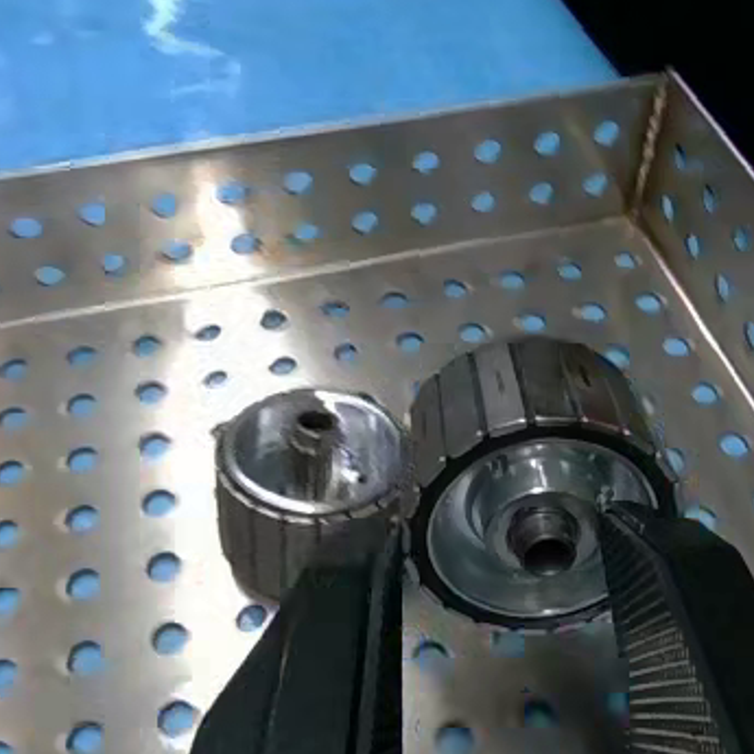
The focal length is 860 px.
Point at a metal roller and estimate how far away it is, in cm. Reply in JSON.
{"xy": [529, 429], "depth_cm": 10.9}
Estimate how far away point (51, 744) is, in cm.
14.3
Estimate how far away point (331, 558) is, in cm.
8.9
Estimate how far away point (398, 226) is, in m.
0.212
